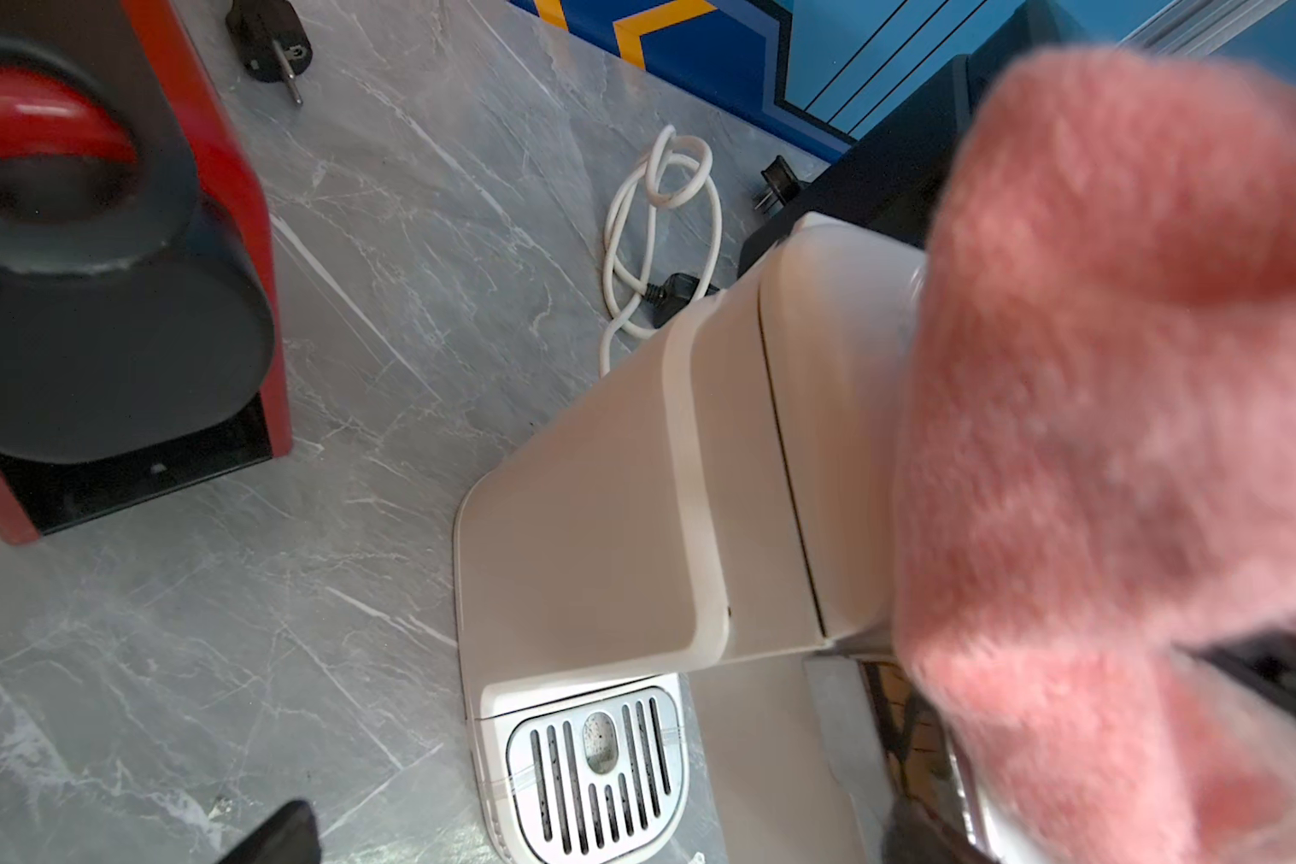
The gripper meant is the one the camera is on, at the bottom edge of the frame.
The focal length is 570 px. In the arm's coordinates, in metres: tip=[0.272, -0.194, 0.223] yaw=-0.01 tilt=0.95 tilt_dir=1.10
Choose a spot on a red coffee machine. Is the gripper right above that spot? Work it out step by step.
Red coffee machine: at (68, 347)
Spot straight below the gripper: (365, 764)
Offset right in the image ≈ -0.093 m
Offset up in the image ≈ 0.077 m
Image right, in the arm's axes = (cos(yaw), sin(yaw)) = (cos(-0.01), sin(-0.01)) = (1.000, -0.010)
Image up, in the arm's axes = (-sin(yaw), cos(yaw)) = (0.010, 1.000)
Move = offset right · image right + offset up · image up = -0.093 · (1.000, -0.010) + 0.077 · (0.010, 1.000) = (-0.092, 0.078) m
New position = tip + move = (0.272, -0.194) + (-0.092, 0.078) = (0.180, -0.116) m
Distance to move = √((-0.092)² + 0.078²) = 0.121 m
Lined up (within 0.02 m)? 0.121 ≥ 0.02, so no
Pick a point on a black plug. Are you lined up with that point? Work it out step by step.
Black plug: at (671, 290)
Spot straight below the gripper: (365, 764)
Offset right in the image ≈ 0.165 m
Offset up in the image ≈ 0.292 m
Image right, in the arm's axes = (cos(yaw), sin(yaw)) = (cos(-0.01), sin(-0.01)) = (1.000, -0.010)
Image up, in the arm's axes = (-sin(yaw), cos(yaw)) = (0.010, 1.000)
Move = offset right · image right + offset up · image up = 0.165 · (1.000, -0.010) + 0.292 · (0.010, 1.000) = (0.168, 0.290) m
New position = tip + move = (0.272, -0.194) + (0.168, 0.290) = (0.440, 0.096) m
Distance to move = √(0.168² + 0.290²) = 0.335 m
Lined up (within 0.02 m)? 0.335 ≥ 0.02, so no
